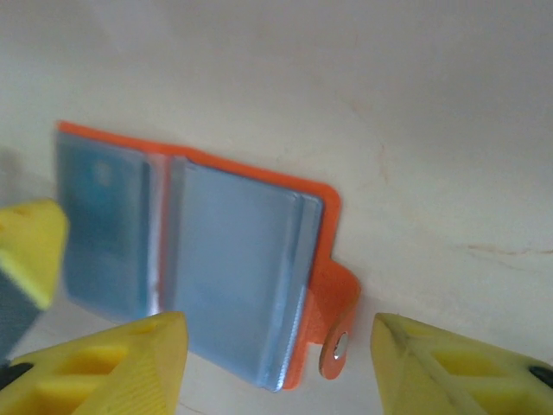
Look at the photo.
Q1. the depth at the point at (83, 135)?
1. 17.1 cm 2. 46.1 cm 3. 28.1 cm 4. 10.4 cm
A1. 1

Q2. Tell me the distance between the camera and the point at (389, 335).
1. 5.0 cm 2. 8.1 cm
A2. 2

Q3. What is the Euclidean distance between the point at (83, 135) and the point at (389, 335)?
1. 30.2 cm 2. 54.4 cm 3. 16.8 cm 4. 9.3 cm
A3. 3

